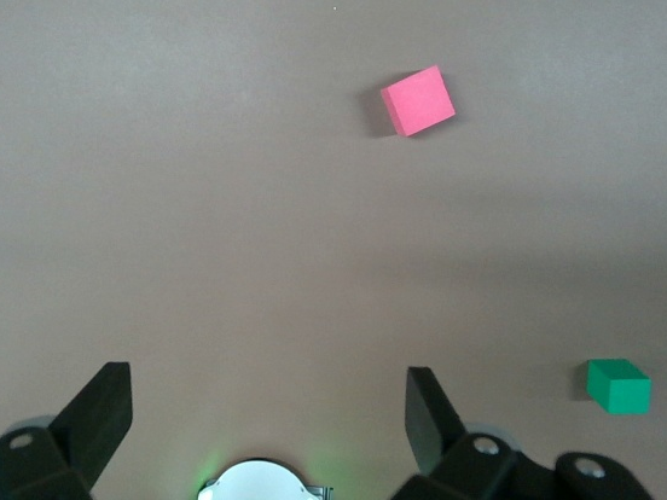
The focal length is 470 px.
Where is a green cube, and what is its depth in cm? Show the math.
Position in the image: (618, 384)
Opposite edges: (619, 359), (619, 413)
Size in pixels = 413 − 359 = 54 px
True size ≈ 7.0 cm
Depth = focal length × true size ÷ size in pixels = 470 × 7.0 ÷ 54 = 60.9 cm
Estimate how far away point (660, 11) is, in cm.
54.1
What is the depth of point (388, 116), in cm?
58.2
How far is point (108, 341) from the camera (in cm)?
66.7
